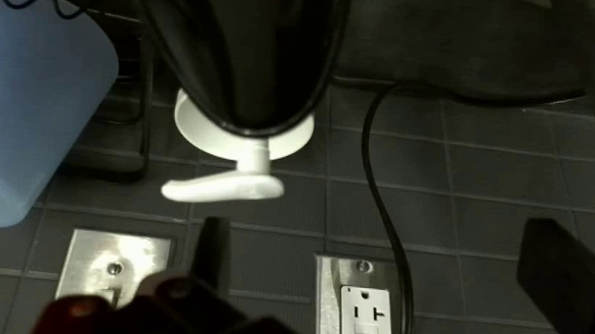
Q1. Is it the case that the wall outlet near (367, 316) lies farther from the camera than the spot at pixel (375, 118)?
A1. No

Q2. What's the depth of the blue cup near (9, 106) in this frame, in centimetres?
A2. Around 27.5 centimetres.

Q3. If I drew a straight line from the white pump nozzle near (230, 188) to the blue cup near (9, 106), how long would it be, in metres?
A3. It comes to 0.171 metres.

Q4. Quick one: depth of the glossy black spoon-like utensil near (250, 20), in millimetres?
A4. Roughly 114 millimetres.

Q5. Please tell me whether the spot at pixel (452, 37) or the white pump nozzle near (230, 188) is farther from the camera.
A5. The spot at pixel (452, 37) is deeper.

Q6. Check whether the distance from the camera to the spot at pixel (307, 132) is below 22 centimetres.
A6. No

